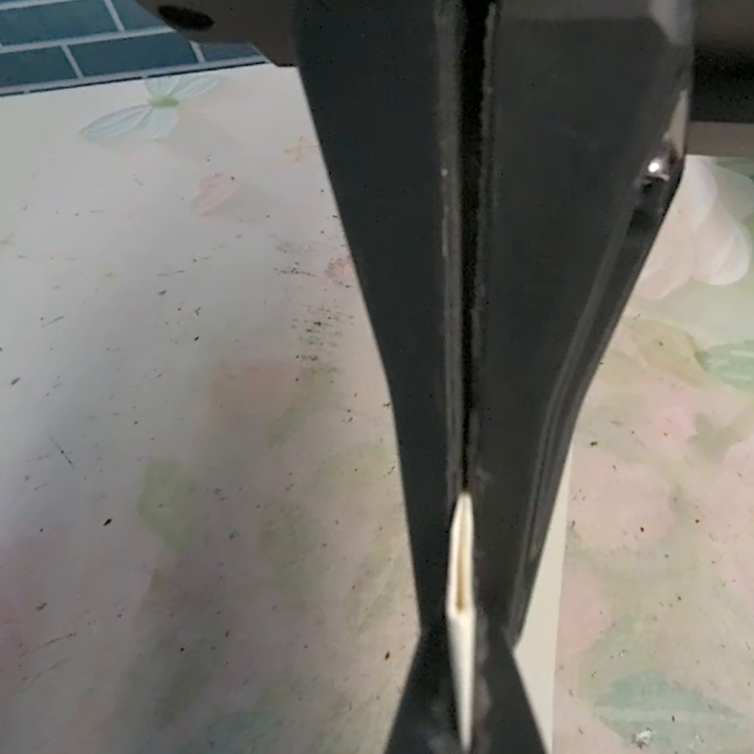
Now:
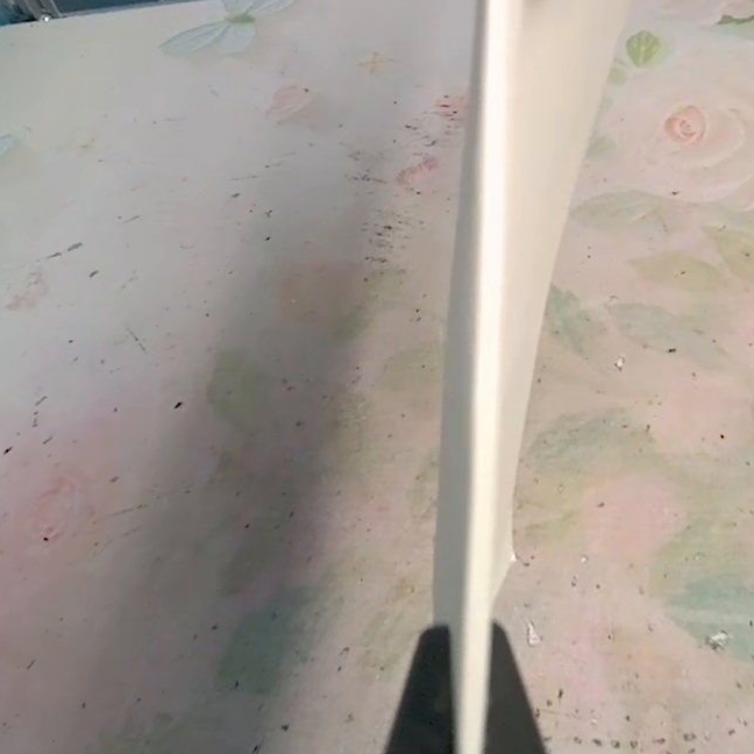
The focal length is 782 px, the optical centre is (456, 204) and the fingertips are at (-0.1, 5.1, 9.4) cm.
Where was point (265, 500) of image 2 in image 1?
[200, 621]
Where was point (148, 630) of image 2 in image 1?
out of view
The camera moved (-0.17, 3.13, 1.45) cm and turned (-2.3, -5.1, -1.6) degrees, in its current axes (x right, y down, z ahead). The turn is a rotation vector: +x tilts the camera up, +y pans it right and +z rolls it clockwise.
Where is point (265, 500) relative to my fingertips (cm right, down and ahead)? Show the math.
Same point in image 1: (200, 621)
Lens distortion: small, but non-square pixels can throw off triangulation
Depth ~ 33.8 cm
Right of the camera ~ -8.2 cm
Down from the camera ~ 11.9 cm
Offset = (right, down, depth) - fingertips = (-8.2, 11.9, 33.8) - (-0.1, 5.1, 9.4) = (-8.1, 6.8, 24.4) cm
Is that point where the fingertips would close? no
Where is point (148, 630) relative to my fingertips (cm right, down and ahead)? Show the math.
Same point in image 1: out of view, so can't triangulate
Depth ~ 30.9 cm
Right of the camera ~ -12.1 cm
Down from the camera ~ 15.6 cm
Offset = (right, down, depth) - fingertips = (-12.1, 15.6, 30.9) - (-0.1, 5.1, 9.4) = (-12.0, 10.5, 21.5) cm
Is that point where the fingertips would close? no
